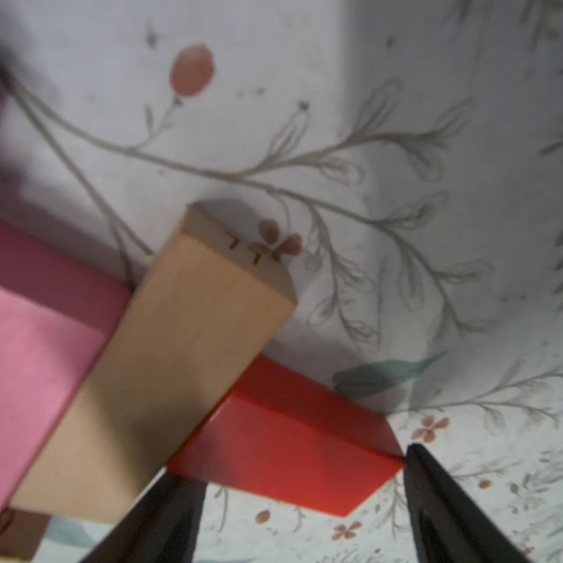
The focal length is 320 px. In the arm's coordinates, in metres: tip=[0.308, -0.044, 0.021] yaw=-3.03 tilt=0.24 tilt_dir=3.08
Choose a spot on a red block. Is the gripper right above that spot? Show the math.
Red block: at (291, 452)
Going straight down, the gripper lands at: (302, 459)
Offset right in the picture ~ -0.005 m
Offset up in the picture ~ 0.019 m
Picture right, in the arm's axes = (cos(yaw), sin(yaw)) = (cos(-3.03), sin(-3.03)) = (-0.994, -0.111)
Picture up, in the arm's axes = (-sin(yaw), cos(yaw)) = (0.111, -0.994)
Move = offset right * picture right + offset up * picture up = -0.005 * (-0.994, -0.111) + 0.019 * (0.111, -0.994) = (0.007, -0.018) m
Target = tip + move = (0.308, -0.044) + (0.007, -0.018) = (0.315, -0.062) m
Distance to move = sqrt(0.007**2 + (-0.018)**2) = 0.019 m
Lined up (within 0.02 m)? 0.019 < 0.02, so yes
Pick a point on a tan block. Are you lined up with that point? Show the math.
Tan block: at (183, 350)
Going straight down, the gripper lands at: (302, 459)
Offset right in the picture ~ -0.024 m
Offset up in the picture ~ 0.051 m
Picture right, in the arm's axes = (cos(yaw), sin(yaw)) = (cos(-3.03), sin(-3.03)) = (-0.994, -0.111)
Picture up, in the arm's axes = (-sin(yaw), cos(yaw)) = (0.111, -0.994)
Move = offset right * picture right + offset up * picture up = -0.024 * (-0.994, -0.111) + 0.051 * (0.111, -0.994) = (0.030, -0.048) m
Target = tip + move = (0.308, -0.044) + (0.030, -0.048) = (0.338, -0.092) m
Distance to move = sqrt(0.030**2 + (-0.048)**2) = 0.057 m
Lined up (within 0.02 m)? 0.057 >= 0.02, so no
